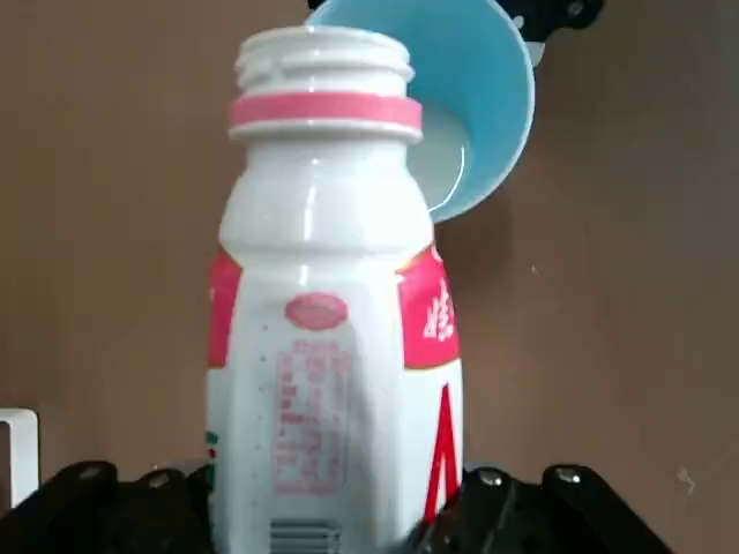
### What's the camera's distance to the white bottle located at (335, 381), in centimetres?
8

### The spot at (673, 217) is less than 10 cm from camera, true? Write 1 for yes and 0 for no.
0

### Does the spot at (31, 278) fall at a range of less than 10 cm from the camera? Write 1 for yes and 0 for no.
0

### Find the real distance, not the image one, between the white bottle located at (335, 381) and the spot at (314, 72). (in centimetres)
6

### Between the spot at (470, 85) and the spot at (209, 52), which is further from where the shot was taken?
spot at (209, 52)

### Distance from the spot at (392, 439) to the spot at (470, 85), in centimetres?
14

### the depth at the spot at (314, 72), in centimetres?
9

